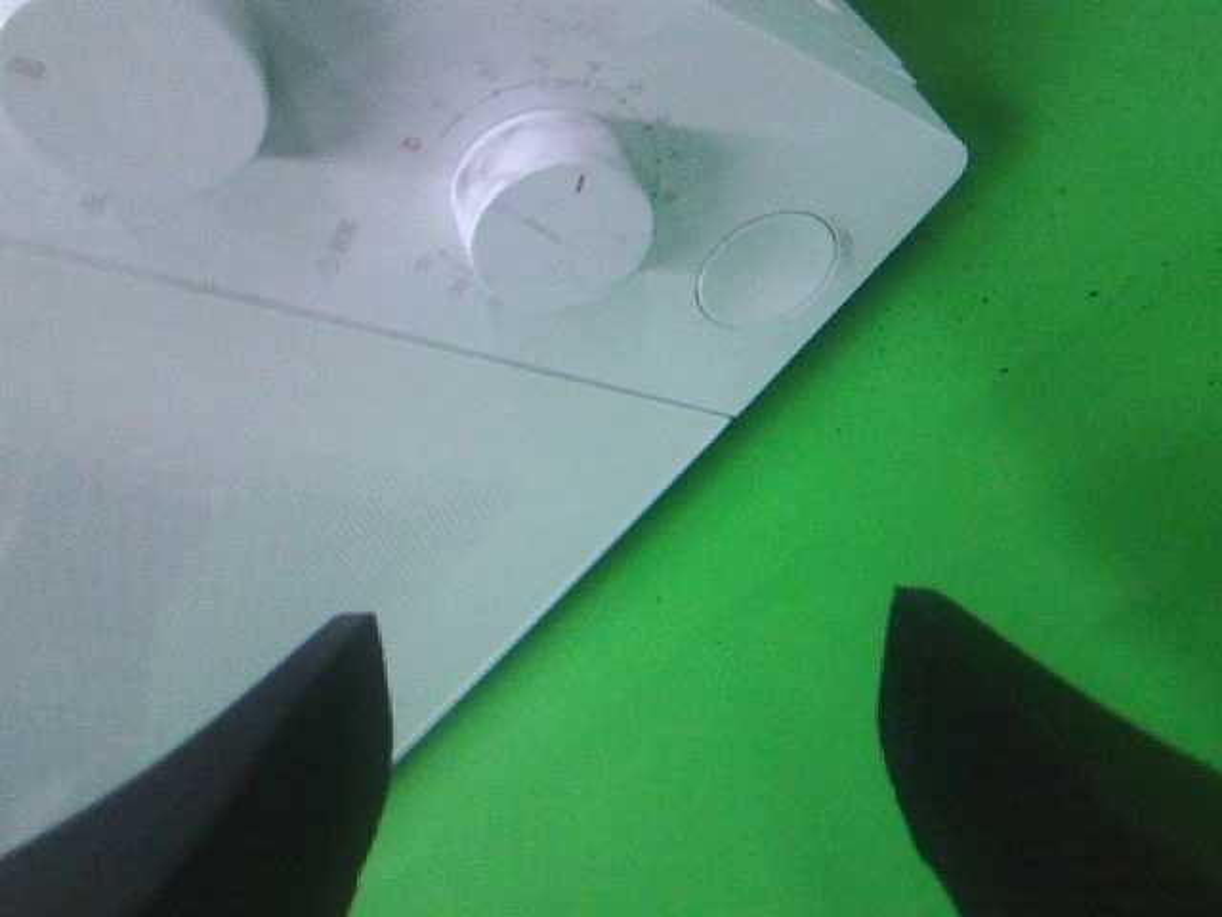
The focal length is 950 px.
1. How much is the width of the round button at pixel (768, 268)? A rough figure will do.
3 cm
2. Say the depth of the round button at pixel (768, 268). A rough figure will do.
22 cm
